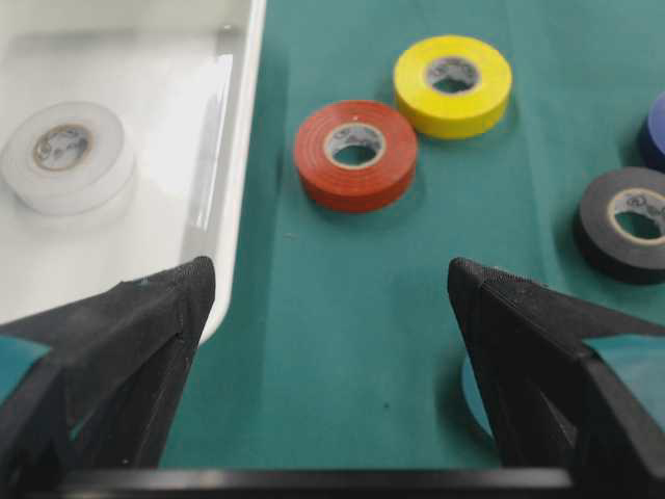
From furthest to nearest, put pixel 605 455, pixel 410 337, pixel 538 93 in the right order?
pixel 538 93 > pixel 410 337 > pixel 605 455

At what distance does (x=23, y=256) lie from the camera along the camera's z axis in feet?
1.278

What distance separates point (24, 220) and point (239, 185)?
0.146m

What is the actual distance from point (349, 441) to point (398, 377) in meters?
0.041

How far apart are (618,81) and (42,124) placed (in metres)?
0.376

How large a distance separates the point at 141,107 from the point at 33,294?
14.7 centimetres

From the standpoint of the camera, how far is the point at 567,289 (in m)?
0.360

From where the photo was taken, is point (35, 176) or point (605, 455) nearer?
point (605, 455)

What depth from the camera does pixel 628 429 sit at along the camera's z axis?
8.8 cm

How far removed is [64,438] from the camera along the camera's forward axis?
9.0 centimetres

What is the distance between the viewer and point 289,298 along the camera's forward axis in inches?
14.42

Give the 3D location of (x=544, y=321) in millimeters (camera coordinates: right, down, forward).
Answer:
(38, 13, 112)

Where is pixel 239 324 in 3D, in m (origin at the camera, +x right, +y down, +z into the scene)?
(-0.046, 0.044, 0.360)

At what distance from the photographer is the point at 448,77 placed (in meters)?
0.445

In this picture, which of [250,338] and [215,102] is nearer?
[250,338]

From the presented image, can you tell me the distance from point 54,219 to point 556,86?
332 mm

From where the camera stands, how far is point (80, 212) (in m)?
0.401

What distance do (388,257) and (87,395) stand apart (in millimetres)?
291

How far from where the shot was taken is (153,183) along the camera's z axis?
0.413 metres

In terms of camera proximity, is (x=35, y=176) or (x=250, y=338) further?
(x=35, y=176)

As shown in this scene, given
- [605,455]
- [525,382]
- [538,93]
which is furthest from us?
[538,93]

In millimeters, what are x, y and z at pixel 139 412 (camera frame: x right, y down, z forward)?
(-36, 33, 130)

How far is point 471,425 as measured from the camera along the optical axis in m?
0.322
